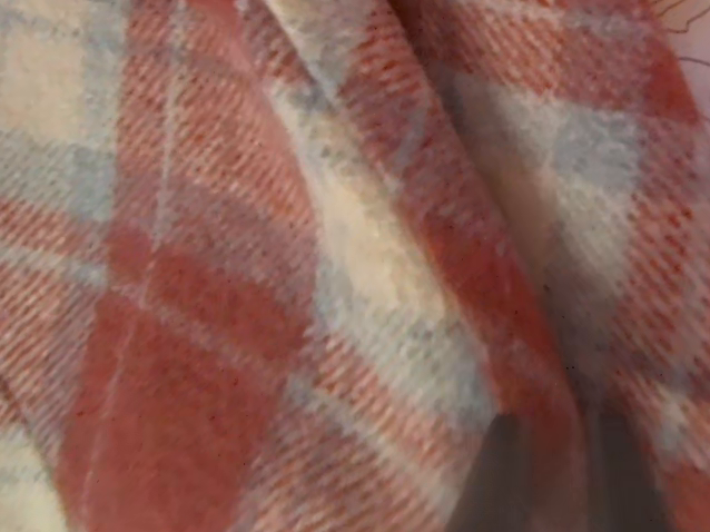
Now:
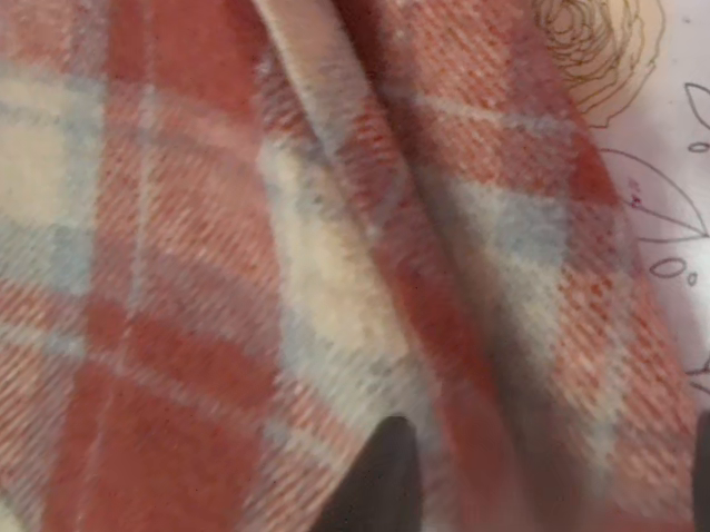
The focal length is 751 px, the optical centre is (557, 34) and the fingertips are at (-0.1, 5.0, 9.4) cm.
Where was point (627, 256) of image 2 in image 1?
[709, 182]
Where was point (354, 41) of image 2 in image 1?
out of view
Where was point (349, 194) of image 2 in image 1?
[360, 141]
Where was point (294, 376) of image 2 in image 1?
[327, 330]
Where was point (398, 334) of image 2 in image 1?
[435, 295]
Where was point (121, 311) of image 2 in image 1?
[146, 241]
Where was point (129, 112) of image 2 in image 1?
[156, 28]
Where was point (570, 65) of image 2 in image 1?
out of view
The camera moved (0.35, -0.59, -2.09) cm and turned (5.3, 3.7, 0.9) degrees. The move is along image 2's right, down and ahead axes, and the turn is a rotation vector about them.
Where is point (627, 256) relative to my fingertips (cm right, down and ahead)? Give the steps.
Match in image 1: (709, 182)
Lens distortion: small
Corrected for the turn = (709, 182) rotated by (-5.3, -3.7, -0.9) degrees = (665, 252)
Shift in x = 665 - 627 = 38 px
Pixels from centre = 665 - 557 = 108 px
Depth = (focal length * move right - pixels from centre * move ahead) / shift = (751 * 0.35 - 108 * (-2.09)) / 38 = (262.85 - (-225.72)) / 38 = 488.57 / 38 = 12.9 cm
Right of the camera: about 1.2 cm
Down from the camera: about 3.6 cm
Offset = (right, down, depth) - fingertips = (1.2, 3.6, 12.9) - (-0.1, 5.0, 9.4) = (1.3, -1.4, 3.5) cm
Between the fingers? no
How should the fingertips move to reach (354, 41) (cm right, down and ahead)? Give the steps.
Match in image 1: out of view, so can't triangulate
Depth by eye: about 13.2 cm
Right of the camera = (x - centre x) * depth / focal length = (354 - 557) * 13.2 / 751 = -3.6 cm
Down from the camera = (y - centre y) * depth / focal length = (41 - 34) * 13.2 / 751 = 0.1 cm
Offset = (right, down, depth) - fingertips = (-3.6, 0.1, 13.2) - (-0.1, 5.0, 9.4) = (-3.5, -4.9, 3.8) cm
Between the fingers? no
